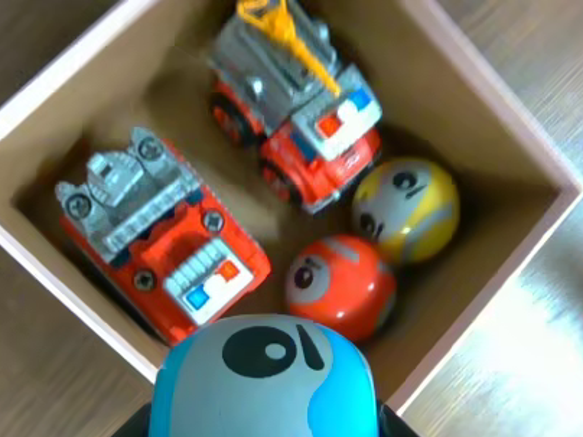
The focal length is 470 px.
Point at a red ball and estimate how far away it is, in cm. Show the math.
Pixel: (339, 279)
Edge pixels: (294, 262), (393, 306)
Apparent span = sqrt((393 - 294)^2 + (306 - 262)^2) = 108 px
True span ≈ 5.7 cm
Distance = focal length * true span / apparent span = 470 * 5.7 / 108 = 24.8 cm
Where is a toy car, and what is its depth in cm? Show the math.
Pixel: (149, 224)
Edge pixels: (91, 157), (224, 310)
Apparent span = sqrt((224 - 91)^2 + (310 - 157)^2) = 203 px
True span ≈ 8.7 cm
Distance = focal length * true span / apparent span = 470 * 8.7 / 203 = 20.1 cm
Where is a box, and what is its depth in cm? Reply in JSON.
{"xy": [130, 78], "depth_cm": 22.4}
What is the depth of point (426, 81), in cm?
22.6
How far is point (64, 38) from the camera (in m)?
0.265
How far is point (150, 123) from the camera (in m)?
0.268
